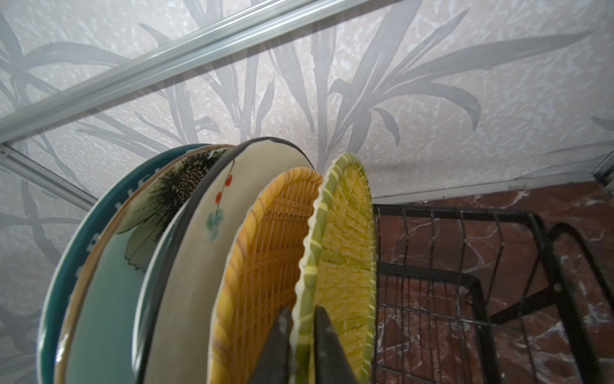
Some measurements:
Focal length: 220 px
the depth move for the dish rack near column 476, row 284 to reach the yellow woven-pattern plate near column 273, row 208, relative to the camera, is closer
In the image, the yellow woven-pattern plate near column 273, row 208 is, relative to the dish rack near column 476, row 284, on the left.
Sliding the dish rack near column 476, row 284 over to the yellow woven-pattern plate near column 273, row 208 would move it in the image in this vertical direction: up.
